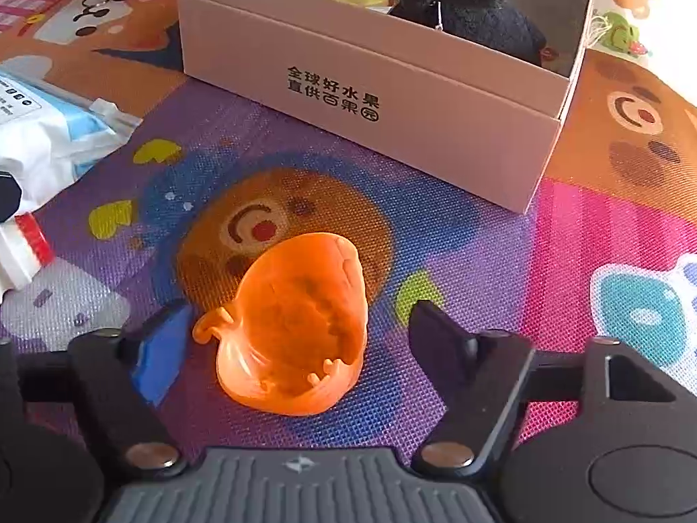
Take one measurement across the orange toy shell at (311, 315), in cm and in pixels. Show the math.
Physical size ~ 4.8 cm
Endpoints: (232, 399), (360, 265)
Size in pixels = sqrt((360 - 232)**2 + (399 - 265)**2) = 185 px
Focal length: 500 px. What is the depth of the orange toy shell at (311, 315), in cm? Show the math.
Distance = focal length * physical size / size in pixels = 500 * 4.8 / 185 = 13.0 cm
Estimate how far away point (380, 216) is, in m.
0.207
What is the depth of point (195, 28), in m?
0.254
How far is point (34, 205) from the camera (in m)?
0.171
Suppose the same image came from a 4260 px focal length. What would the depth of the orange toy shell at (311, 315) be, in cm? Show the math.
Distance = focal length * physical size / size in pixels = 4260 * 4.8 / 185 = 110.5 cm
